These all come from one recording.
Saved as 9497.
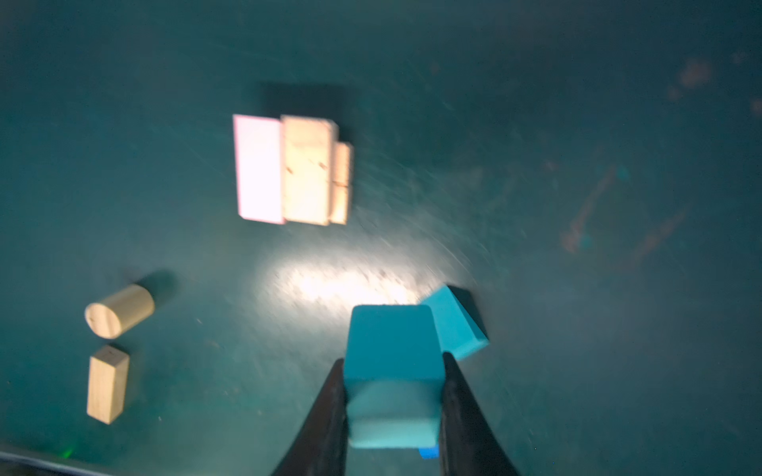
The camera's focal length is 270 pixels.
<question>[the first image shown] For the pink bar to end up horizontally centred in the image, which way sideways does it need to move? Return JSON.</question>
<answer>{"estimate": "right"}</answer>
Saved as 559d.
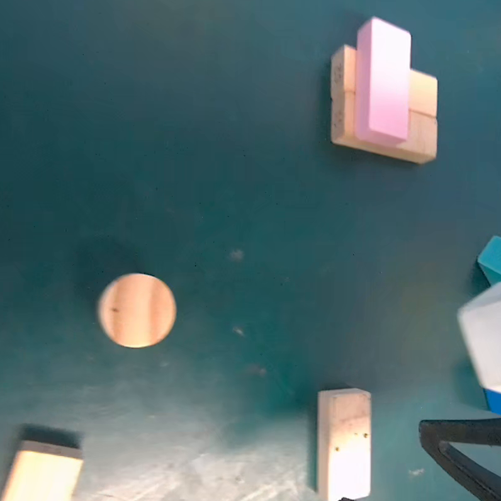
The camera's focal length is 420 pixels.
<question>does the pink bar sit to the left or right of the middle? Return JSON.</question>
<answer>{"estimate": "right"}</answer>
